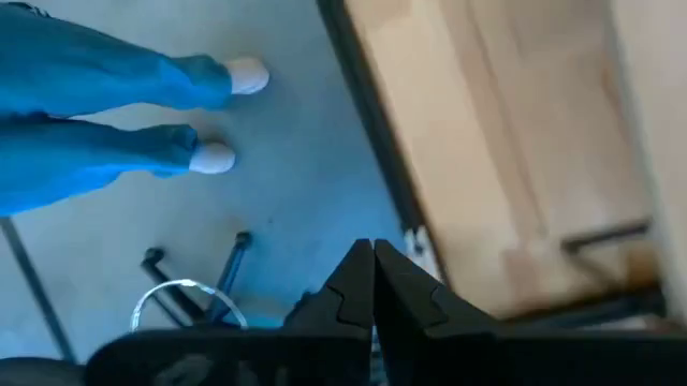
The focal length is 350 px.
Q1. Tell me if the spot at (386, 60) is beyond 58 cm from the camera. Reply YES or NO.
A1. NO

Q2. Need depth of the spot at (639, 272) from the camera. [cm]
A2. Approximately 30.7 cm

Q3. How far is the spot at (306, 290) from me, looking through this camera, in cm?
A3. Approximately 124.6 cm

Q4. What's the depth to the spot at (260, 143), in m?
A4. Approximately 1.193 m

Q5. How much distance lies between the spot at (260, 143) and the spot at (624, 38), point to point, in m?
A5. Approximately 1.048 m

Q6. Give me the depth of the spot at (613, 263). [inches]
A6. Approximately 12.2 in

